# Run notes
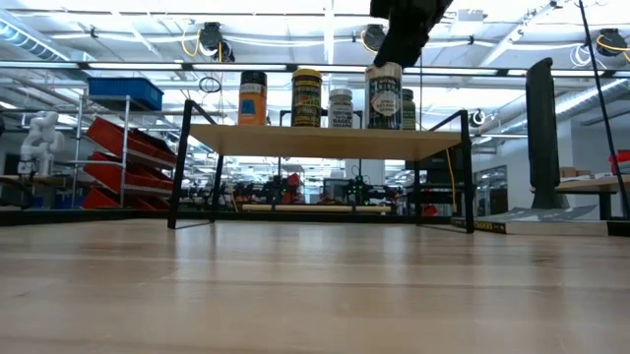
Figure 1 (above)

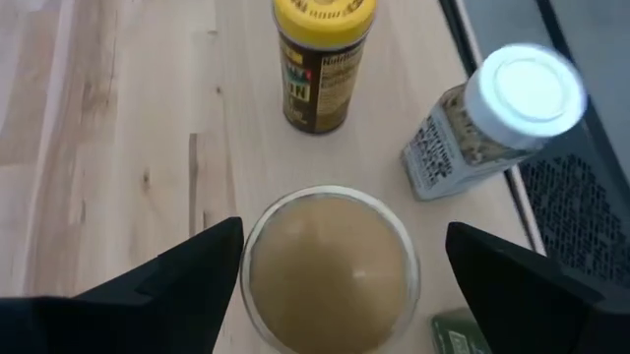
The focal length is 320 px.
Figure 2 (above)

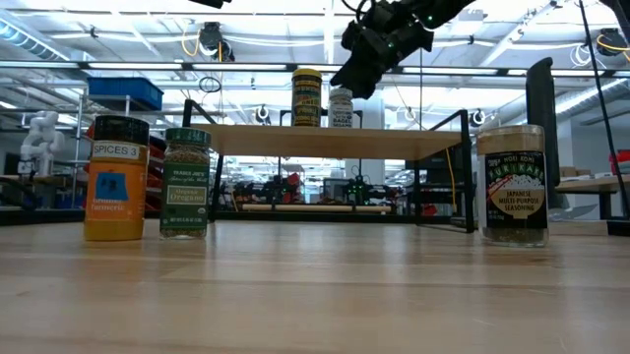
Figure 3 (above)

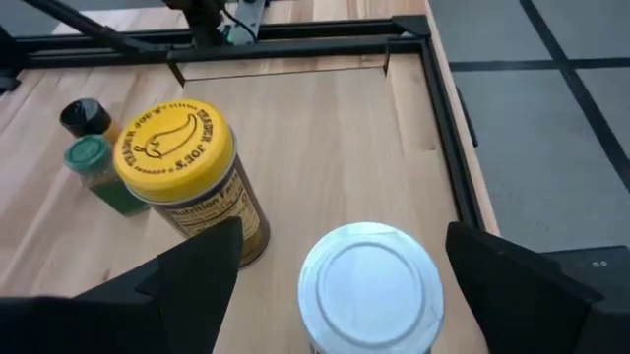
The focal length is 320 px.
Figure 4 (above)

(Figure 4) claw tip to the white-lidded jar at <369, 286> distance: 2.0 centimeters
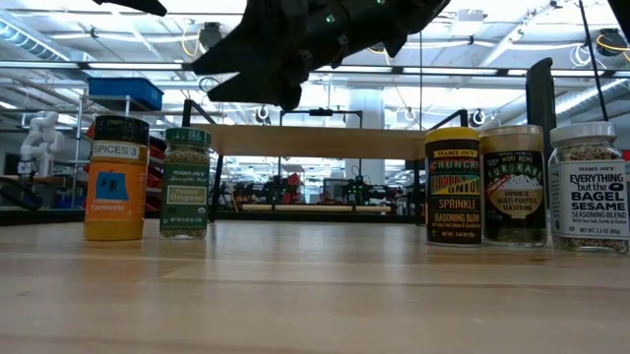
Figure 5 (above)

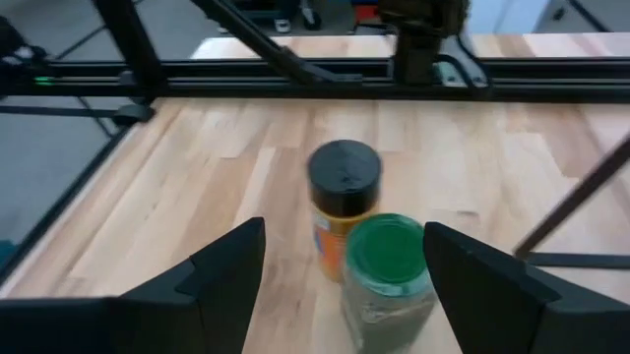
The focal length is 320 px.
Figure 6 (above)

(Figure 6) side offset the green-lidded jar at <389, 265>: 2.2 centimeters to the right
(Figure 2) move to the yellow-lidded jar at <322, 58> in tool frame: 0.8 centimeters to the left, 5.6 centimeters up, 7.0 centimeters forward
